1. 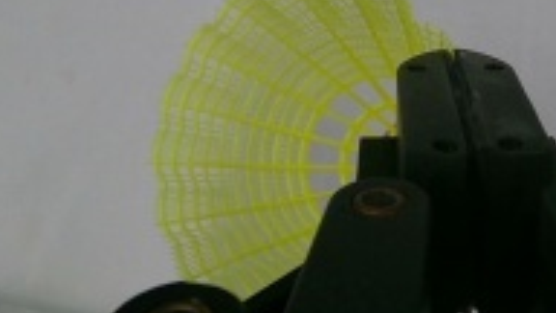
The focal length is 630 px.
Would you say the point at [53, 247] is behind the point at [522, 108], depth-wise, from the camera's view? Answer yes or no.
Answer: Yes.
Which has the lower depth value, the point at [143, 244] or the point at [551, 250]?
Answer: point at [551, 250]
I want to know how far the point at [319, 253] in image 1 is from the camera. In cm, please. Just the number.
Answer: 6.9
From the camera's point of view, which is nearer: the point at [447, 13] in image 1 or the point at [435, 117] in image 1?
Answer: point at [435, 117] in image 1
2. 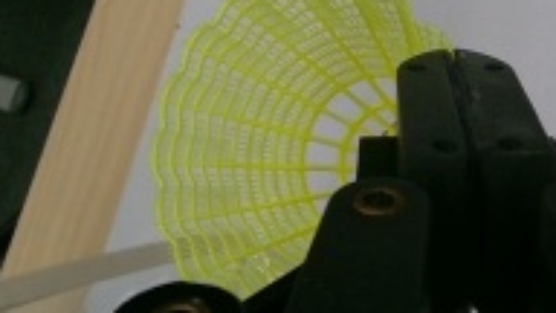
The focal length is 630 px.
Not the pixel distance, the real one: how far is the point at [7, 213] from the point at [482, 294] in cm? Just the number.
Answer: 144.3
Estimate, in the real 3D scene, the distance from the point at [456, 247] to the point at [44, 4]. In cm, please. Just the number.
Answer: 152.1
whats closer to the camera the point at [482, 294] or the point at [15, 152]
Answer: point at [482, 294]
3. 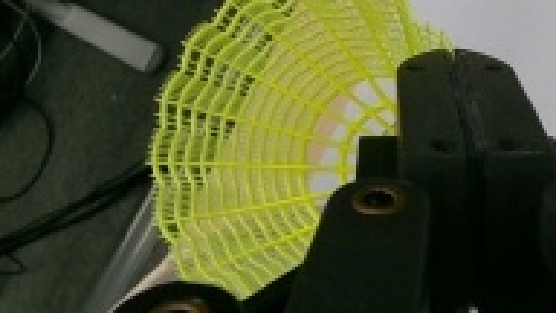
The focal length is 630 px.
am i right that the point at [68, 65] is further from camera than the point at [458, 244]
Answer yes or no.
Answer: Yes.
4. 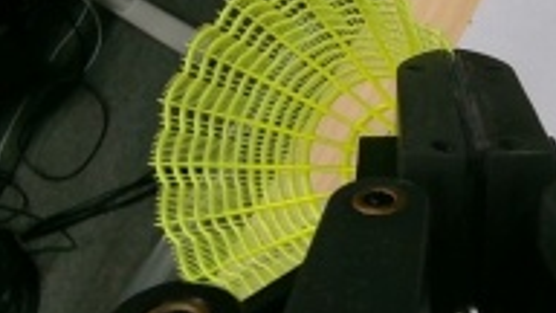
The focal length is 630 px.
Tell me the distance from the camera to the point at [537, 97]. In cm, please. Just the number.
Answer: 39.2
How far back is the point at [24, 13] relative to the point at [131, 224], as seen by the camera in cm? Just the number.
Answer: 37.2
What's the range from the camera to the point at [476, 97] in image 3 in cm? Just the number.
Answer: 10.1
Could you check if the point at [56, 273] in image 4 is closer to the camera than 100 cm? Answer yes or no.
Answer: No.
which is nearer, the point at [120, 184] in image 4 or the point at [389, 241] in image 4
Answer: point at [389, 241] in image 4
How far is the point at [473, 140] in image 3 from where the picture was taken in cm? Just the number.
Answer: 8.9
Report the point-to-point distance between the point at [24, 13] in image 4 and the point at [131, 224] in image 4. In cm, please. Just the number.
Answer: 76.0
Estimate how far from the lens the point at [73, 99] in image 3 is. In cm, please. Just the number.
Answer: 161.3
